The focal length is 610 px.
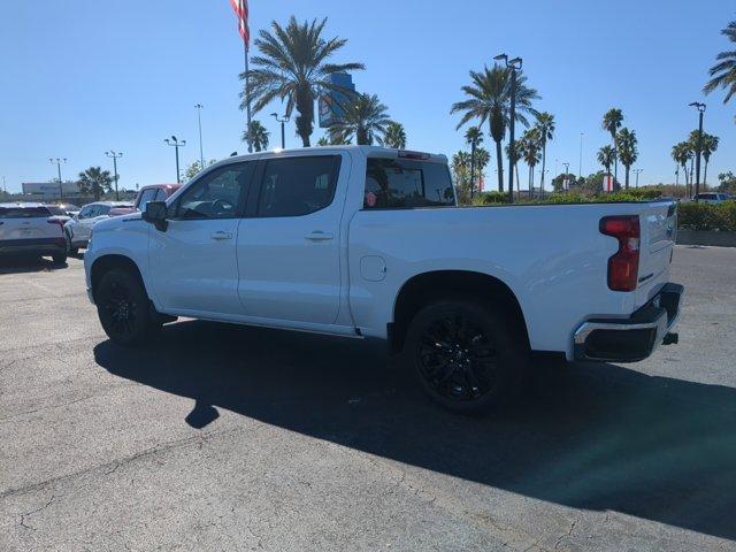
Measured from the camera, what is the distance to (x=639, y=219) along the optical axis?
12.2 ft

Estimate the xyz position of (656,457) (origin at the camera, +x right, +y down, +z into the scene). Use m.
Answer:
(1.81, 1.14, 3.85)

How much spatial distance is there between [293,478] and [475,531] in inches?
44.1

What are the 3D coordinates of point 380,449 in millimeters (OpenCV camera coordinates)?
(79, 1133, 4012)

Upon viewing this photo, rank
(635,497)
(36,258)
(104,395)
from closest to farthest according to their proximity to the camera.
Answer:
(635,497) < (104,395) < (36,258)

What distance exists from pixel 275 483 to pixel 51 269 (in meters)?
13.6

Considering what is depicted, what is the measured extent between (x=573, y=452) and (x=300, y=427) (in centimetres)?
185

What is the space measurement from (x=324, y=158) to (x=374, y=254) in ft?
3.64

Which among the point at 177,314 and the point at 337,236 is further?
the point at 177,314

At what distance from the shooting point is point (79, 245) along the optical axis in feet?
60.9

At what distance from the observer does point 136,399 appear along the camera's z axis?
4984 millimetres

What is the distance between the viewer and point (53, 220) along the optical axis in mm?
15188

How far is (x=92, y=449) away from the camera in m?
4.03

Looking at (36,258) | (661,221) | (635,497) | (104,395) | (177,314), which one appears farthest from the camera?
(36,258)

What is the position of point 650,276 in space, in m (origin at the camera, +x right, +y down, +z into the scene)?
(1.91, 0.00, 4.15)

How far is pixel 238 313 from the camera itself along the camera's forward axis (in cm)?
562

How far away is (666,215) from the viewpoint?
4.46m

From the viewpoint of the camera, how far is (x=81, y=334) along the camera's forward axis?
7.40 metres

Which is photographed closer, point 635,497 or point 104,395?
point 635,497

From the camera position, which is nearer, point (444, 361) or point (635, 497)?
point (635, 497)

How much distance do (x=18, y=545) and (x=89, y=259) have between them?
4.32 metres

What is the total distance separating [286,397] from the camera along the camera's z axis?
197 inches

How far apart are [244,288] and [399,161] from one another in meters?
1.79
